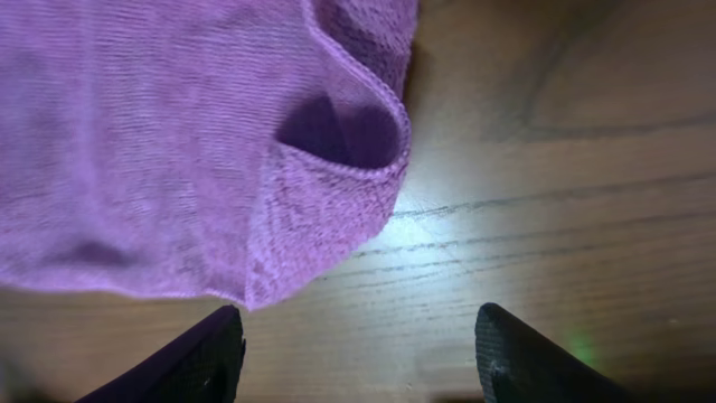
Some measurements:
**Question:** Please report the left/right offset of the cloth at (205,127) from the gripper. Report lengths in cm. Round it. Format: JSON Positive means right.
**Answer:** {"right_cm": -7}

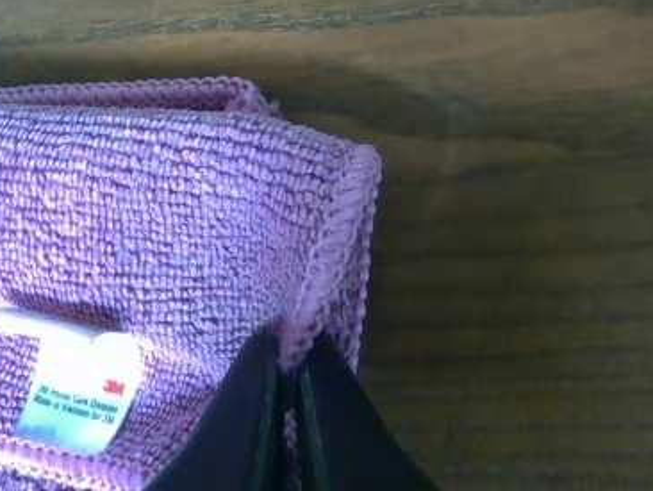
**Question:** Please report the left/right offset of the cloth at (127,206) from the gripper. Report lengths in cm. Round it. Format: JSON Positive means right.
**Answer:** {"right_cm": -3}

